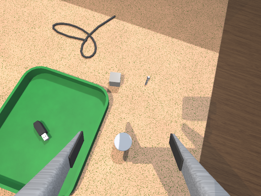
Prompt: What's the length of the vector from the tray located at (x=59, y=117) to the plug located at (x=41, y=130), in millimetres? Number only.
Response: 38

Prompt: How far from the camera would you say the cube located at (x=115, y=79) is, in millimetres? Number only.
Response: 304

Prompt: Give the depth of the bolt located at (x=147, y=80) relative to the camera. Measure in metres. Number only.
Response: 0.329

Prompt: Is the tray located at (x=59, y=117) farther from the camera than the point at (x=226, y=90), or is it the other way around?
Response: point at (x=226, y=90)

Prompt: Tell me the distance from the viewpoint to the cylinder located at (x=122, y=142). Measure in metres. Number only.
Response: 0.256

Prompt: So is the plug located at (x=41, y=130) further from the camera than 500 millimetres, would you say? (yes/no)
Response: no

